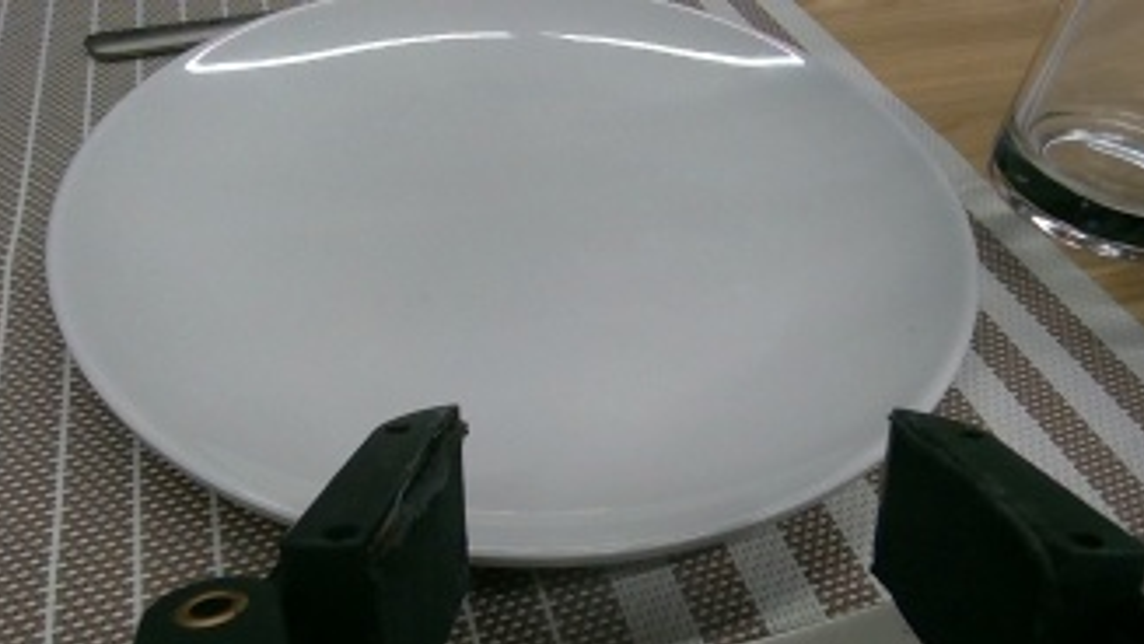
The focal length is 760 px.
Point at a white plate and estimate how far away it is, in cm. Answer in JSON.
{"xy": [558, 215], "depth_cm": 23.5}
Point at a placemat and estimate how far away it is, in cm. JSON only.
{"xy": [33, 526], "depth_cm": 15.2}
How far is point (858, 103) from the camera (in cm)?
23.6
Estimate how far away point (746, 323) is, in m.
0.204
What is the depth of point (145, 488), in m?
0.160
